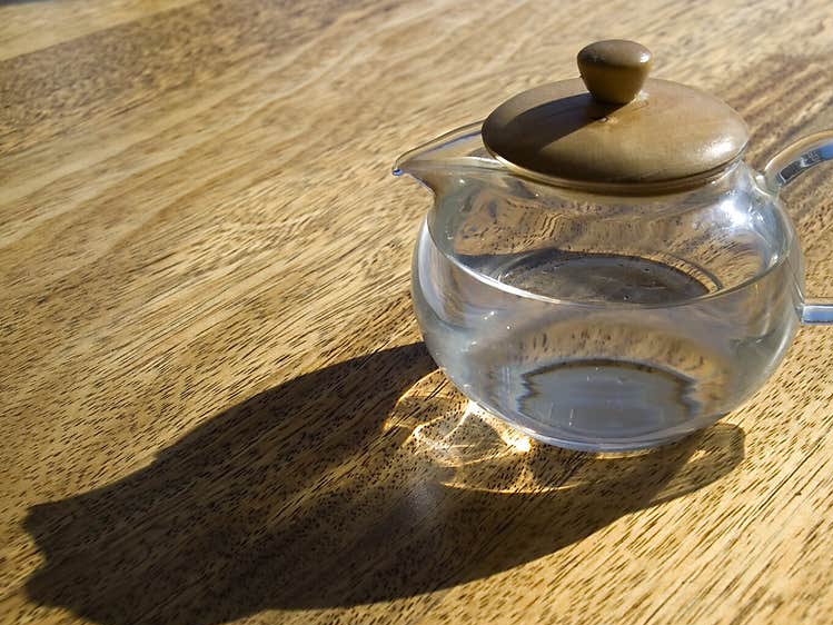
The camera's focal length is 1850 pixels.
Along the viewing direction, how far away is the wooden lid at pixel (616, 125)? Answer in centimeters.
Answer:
55.5 centimeters
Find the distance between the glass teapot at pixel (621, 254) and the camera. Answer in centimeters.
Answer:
61.1 centimeters
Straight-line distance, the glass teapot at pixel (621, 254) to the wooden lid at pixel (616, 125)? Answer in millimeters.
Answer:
67 millimeters
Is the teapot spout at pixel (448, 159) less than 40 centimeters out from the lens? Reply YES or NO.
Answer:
NO
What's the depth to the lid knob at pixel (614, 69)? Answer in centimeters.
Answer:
55.5 centimeters
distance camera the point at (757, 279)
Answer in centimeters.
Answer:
58.2 centimeters
